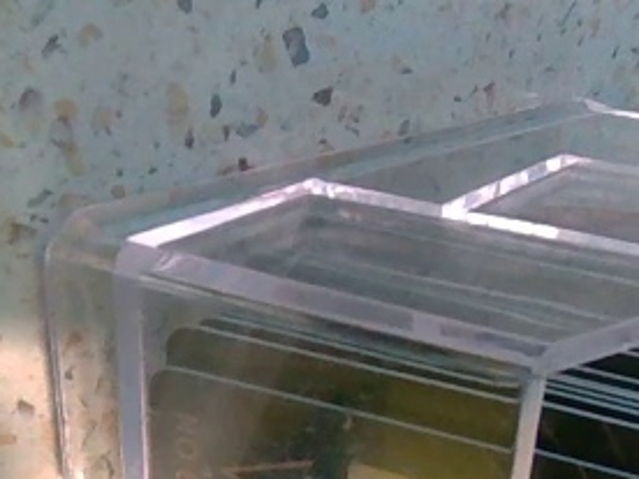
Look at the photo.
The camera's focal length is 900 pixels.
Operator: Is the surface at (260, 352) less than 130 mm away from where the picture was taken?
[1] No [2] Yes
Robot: [2]
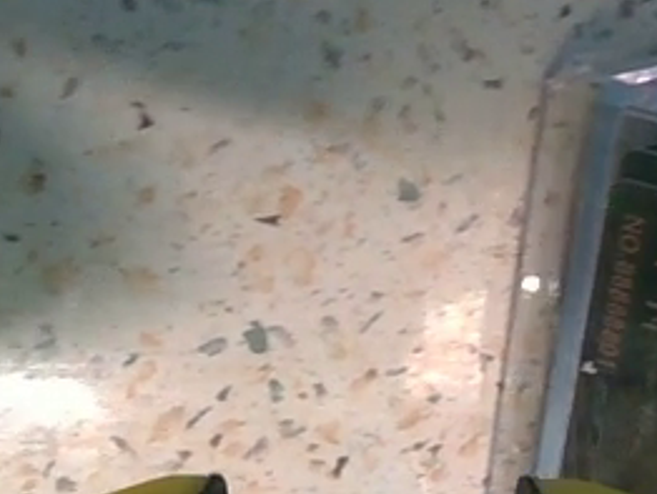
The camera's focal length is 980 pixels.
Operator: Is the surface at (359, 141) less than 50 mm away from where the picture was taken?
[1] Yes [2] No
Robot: [2]
